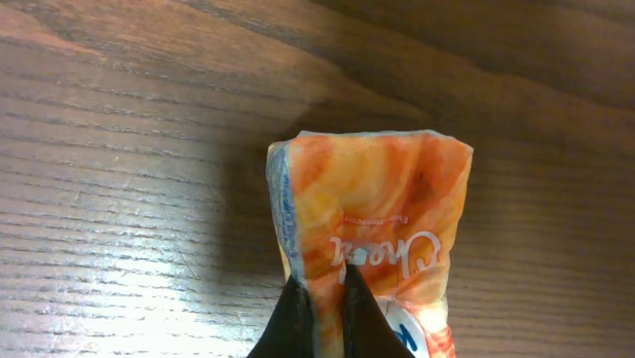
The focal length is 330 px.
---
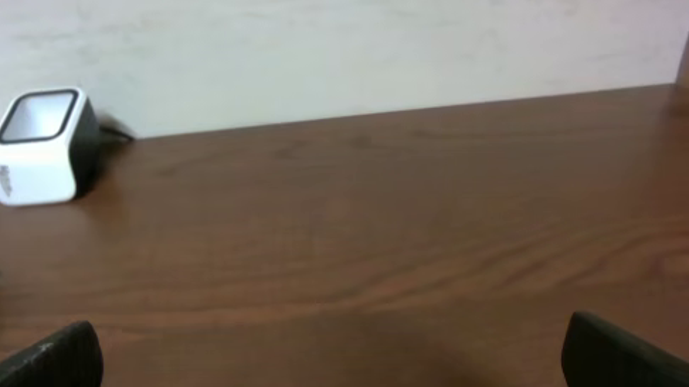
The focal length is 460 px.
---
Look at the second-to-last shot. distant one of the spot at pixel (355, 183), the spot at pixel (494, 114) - The spot at pixel (494, 114).
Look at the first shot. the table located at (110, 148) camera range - 96 millimetres.
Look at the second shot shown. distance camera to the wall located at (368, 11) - 558 millimetres.
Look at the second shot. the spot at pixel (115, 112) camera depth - 574 millimetres.
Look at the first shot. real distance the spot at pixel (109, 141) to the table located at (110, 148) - 2 millimetres.
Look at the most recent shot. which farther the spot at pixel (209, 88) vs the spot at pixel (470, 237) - The spot at pixel (209, 88).
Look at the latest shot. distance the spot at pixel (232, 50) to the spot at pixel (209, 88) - 58 millimetres.
